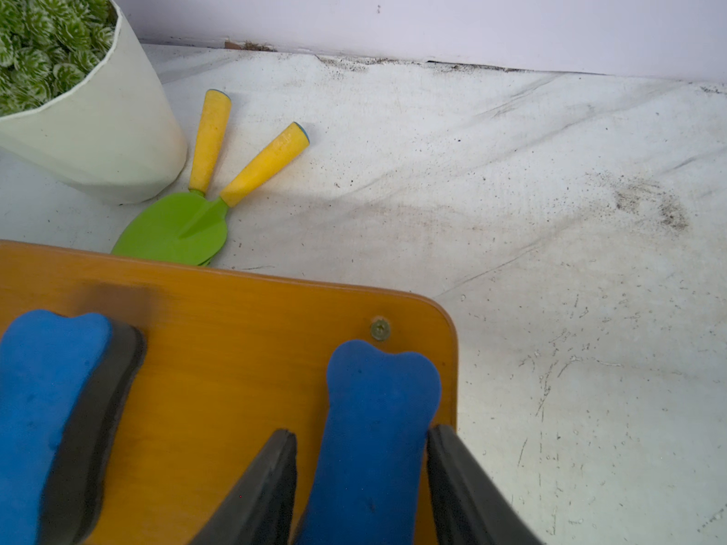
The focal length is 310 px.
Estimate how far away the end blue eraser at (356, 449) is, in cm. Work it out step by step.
True span: about 3.0 cm
Endpoints: (321, 443), (422, 462)
Span in the image = sqrt((422 - 321)^2 + (462 - 443)^2) = 103 px
Distance from the camera = focal length * true span / span in the image = 310 * 3.0 / 103 = 9.0 cm
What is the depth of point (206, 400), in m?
0.116
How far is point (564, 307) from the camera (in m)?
0.272
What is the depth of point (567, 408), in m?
0.245
